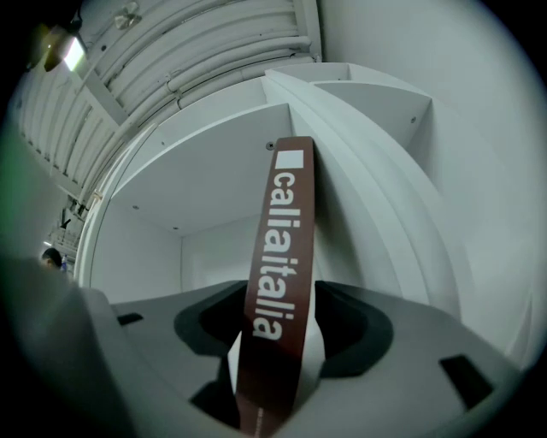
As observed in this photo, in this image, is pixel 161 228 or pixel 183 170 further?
pixel 161 228

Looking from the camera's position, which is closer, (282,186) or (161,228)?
(282,186)

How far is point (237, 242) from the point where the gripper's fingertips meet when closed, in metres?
0.223

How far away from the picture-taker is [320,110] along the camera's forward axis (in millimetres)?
87

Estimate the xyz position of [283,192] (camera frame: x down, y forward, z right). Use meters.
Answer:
(-0.018, 0.089, 0.005)

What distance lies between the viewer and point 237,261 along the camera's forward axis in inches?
11.46

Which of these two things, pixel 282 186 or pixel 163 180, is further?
pixel 163 180

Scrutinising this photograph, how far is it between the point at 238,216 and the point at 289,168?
25.2 cm

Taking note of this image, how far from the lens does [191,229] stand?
33.0 centimetres

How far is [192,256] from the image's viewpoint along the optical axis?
322 mm

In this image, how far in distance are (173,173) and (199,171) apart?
1.71 inches

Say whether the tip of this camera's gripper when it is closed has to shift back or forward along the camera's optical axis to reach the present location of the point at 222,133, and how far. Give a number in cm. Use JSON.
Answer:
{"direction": "forward", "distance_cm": 3.5}

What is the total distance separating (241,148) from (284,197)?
5.11 inches

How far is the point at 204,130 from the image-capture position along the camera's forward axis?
0.131 m

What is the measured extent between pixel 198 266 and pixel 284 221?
13.40 inches

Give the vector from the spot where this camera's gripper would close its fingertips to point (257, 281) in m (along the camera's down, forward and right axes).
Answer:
(-0.019, -0.041, -0.003)

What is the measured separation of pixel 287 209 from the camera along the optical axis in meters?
0.080

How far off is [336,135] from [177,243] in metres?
0.443

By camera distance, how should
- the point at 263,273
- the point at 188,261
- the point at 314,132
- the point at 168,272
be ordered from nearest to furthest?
the point at 263,273 → the point at 314,132 → the point at 168,272 → the point at 188,261

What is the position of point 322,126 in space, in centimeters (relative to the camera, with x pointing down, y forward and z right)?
(-7.0, 8.4, 3.5)

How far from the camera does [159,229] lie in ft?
0.904

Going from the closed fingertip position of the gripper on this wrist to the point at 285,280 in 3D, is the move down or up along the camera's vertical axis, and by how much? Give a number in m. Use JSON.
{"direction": "up", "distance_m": 0.020}

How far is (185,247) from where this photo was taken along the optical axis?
33.7 centimetres

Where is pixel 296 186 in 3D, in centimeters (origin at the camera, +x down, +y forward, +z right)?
(-2.2, 8.9, 1.4)

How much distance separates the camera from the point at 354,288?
0.067 meters

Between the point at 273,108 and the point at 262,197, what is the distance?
0.568 ft

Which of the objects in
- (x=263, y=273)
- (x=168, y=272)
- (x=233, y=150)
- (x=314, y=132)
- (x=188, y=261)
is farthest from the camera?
(x=188, y=261)
